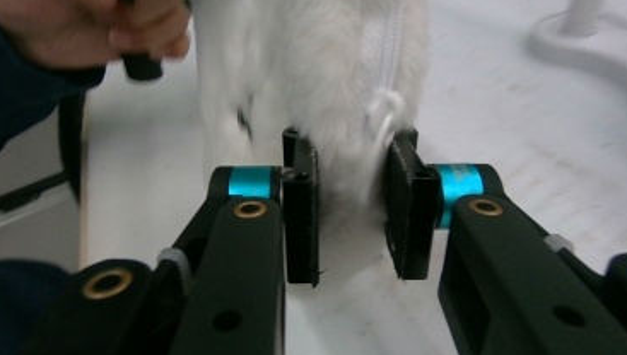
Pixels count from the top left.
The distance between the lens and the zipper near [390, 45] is 0.11 metres.
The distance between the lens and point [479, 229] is 0.07 metres.
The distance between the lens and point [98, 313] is 0.05 metres.
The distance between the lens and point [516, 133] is 0.22 metres.
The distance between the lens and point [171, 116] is 0.32 metres.
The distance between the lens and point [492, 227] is 0.07 metres.
